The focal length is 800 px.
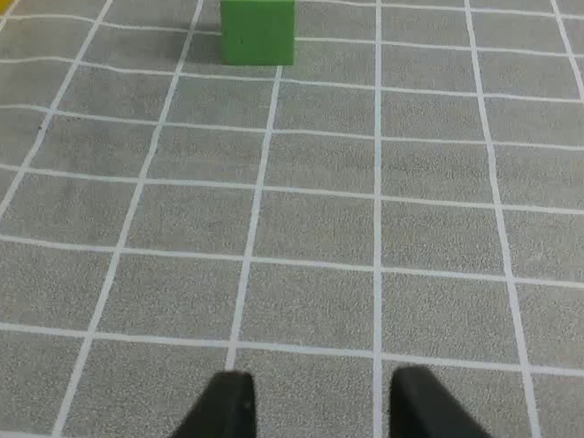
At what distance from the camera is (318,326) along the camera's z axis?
0.910 feet

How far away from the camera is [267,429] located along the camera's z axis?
247mm

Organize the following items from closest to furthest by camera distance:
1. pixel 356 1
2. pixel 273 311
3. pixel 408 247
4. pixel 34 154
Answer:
pixel 273 311
pixel 408 247
pixel 34 154
pixel 356 1

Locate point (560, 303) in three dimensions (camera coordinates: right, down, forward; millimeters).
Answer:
(96, 30, 288)

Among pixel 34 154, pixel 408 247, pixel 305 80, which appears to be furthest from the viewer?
pixel 305 80

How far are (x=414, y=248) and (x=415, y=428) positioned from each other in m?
0.212

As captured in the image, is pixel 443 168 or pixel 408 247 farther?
pixel 443 168

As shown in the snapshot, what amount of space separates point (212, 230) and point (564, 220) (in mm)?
140

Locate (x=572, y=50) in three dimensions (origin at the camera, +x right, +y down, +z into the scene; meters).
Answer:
(0.145, -0.087, 0.418)

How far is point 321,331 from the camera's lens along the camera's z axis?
276mm

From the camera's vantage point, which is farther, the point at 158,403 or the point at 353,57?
the point at 353,57

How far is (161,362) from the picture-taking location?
26.4 cm

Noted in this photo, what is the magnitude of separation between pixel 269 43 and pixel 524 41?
5.37 inches

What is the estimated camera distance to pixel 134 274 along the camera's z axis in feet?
0.960

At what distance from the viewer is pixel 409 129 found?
1.191ft

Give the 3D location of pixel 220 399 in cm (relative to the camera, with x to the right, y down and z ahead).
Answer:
(-0.9, 2.3, 10.4)

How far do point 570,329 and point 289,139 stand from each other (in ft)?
0.471

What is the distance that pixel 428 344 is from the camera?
272 mm

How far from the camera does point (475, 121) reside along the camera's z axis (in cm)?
36.9

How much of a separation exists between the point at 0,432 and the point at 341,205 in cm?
15.2

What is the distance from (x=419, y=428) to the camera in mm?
95

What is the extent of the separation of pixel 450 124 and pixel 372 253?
95 millimetres

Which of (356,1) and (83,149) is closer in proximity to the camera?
(83,149)
